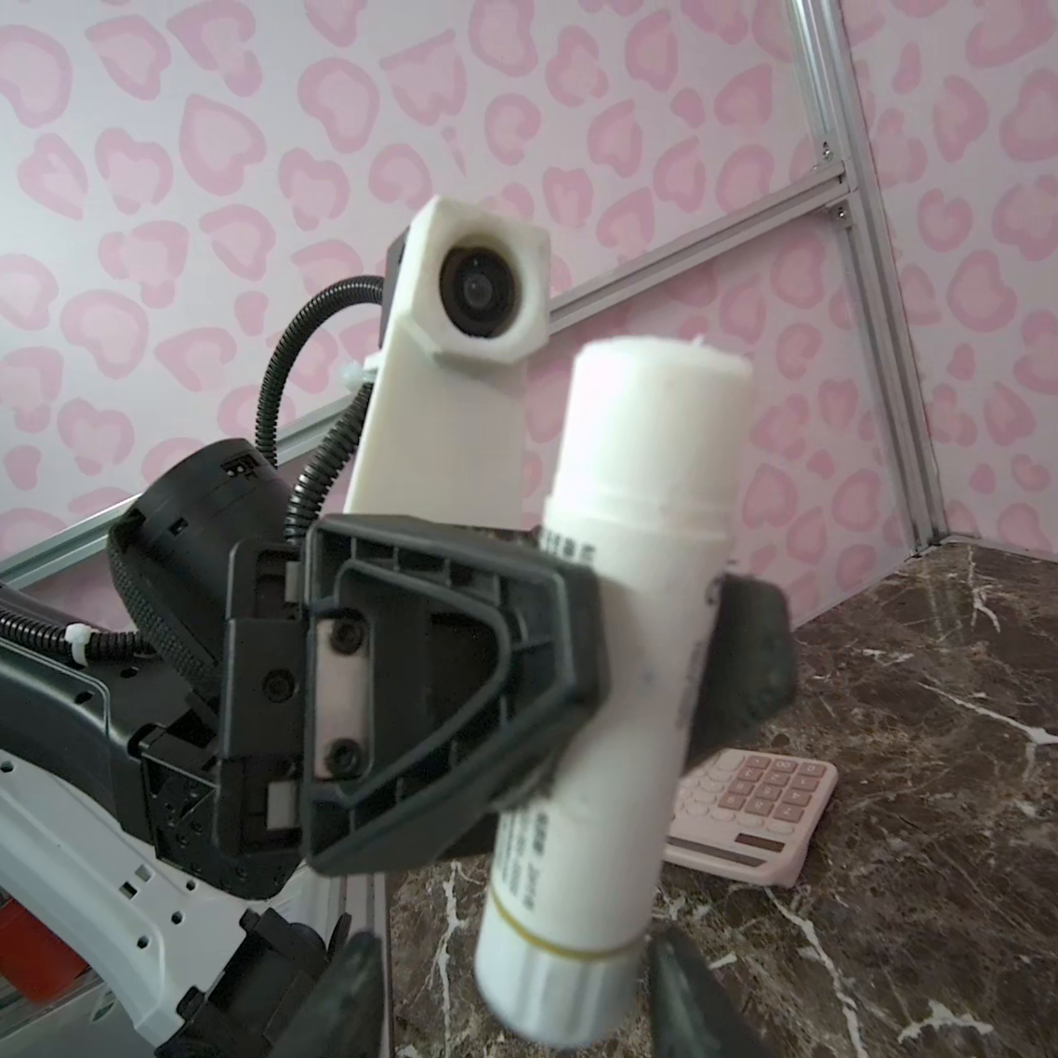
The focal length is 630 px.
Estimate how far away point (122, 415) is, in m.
0.587
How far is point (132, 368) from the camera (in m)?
0.581
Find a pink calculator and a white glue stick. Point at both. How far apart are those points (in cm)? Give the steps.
Pink calculator: pixel (755, 802), depth: about 46.9 cm
White glue stick: pixel (620, 677), depth: about 7.7 cm
Gap in the image plane: about 23.1 cm
Depth gap = 46.9 - 7.7 = 39.2 cm
Total distance = sqrt(gap in the image plane^2 + depth gap^2) = sqrt(23.1^2 + 39.2^2) = 45.5 cm
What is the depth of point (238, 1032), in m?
0.333
